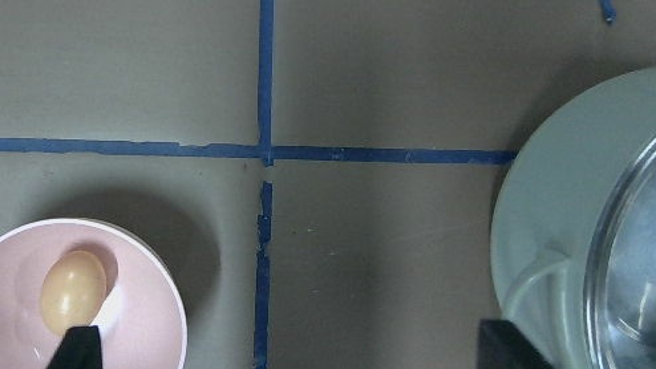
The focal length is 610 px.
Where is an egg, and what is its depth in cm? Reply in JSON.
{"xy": [72, 296], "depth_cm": 42.0}
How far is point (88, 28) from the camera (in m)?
0.445
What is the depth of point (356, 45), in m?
0.447
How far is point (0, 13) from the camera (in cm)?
44.4
